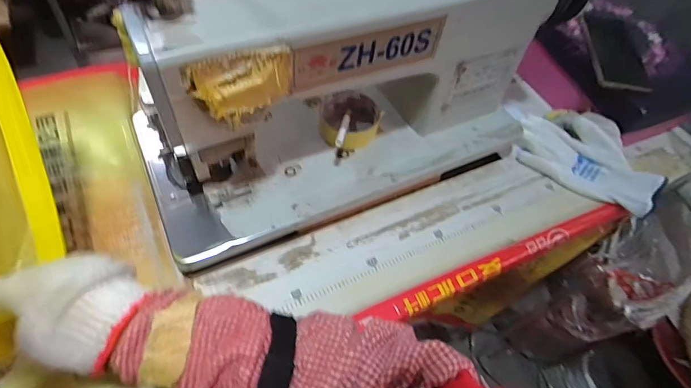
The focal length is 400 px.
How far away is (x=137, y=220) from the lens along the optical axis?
459 millimetres

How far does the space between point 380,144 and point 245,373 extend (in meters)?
0.346

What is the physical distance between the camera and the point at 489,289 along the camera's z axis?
0.880m

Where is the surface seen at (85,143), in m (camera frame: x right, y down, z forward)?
(-0.339, -0.066, 0.513)

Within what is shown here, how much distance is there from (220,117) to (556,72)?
0.578 m

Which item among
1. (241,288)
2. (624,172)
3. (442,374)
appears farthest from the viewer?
(624,172)

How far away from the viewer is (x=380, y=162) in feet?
1.706

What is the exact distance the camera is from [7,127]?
1.068 feet

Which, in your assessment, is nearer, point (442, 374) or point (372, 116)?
point (442, 374)

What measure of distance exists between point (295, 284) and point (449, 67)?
1.027 ft

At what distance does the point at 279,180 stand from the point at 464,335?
935mm

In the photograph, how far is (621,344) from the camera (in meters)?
1.156

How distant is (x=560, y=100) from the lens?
694 millimetres

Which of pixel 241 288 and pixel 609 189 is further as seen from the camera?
pixel 609 189

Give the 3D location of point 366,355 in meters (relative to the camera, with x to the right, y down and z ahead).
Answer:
(0.014, 0.113, 0.282)

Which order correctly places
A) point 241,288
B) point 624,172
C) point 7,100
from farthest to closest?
1. point 624,172
2. point 241,288
3. point 7,100

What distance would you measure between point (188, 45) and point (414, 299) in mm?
356

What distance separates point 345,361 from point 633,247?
756 millimetres

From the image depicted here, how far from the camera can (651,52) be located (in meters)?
0.615

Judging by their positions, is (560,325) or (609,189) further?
(560,325)

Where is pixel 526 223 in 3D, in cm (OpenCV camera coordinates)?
(26.1, 4.2, 58.2)

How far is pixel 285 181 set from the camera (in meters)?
0.493

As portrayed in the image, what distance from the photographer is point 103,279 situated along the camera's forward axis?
30.2cm
